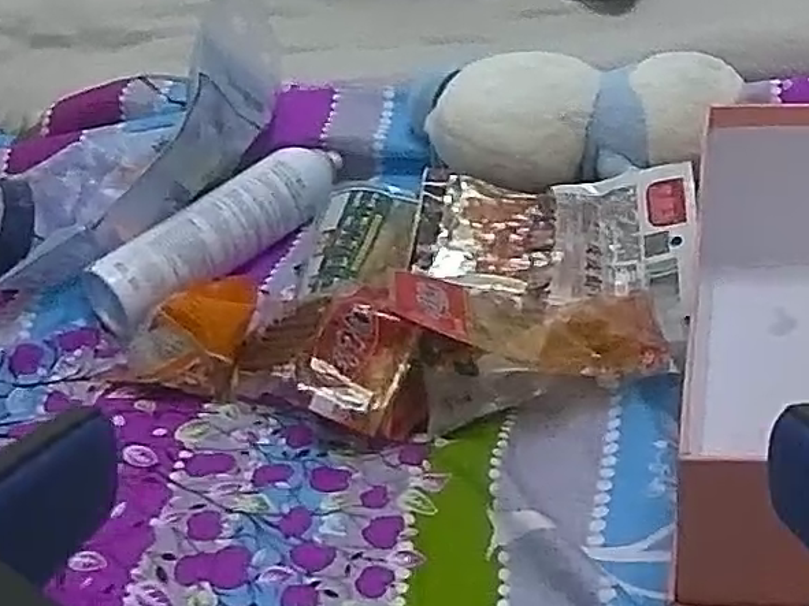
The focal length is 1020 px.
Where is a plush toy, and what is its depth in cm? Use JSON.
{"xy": [515, 119], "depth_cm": 69.1}
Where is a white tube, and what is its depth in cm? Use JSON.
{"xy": [273, 199], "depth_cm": 73.7}
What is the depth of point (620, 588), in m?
0.420
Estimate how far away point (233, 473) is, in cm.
53.3
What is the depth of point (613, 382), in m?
0.557
